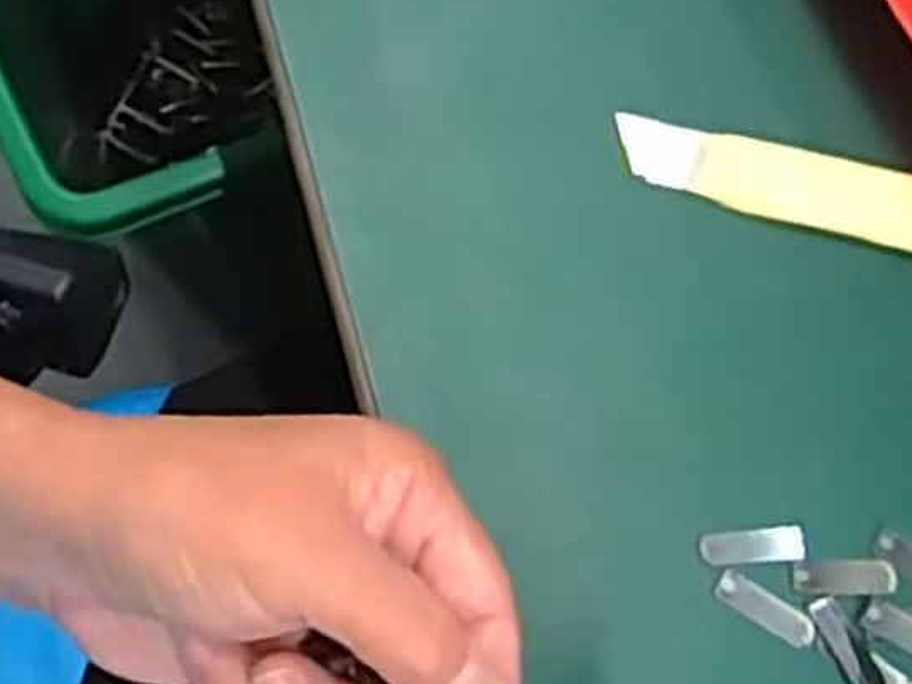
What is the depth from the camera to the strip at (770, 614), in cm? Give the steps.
Opposite edges: (716, 580), (813, 643)
Physical span across the line of sight ≈ 3.1 cm
Span in pixels = √((813 - 716)² + (643 - 580)²) = 116 px
Focal length ≈ 1330 px
Depth = focal length × physical span / span in pixels = 1330 × 3.1 / 116 = 35.5 cm
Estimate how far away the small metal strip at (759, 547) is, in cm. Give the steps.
Opposite edges: (698, 551), (806, 543)
Physical span across the line of sight ≈ 2.9 cm
Span in pixels = √((806 - 698)² + (551 - 543)²) = 108 px
Depth = focal length × physical span / span in pixels = 1330 × 2.9 / 108 = 35.7 cm
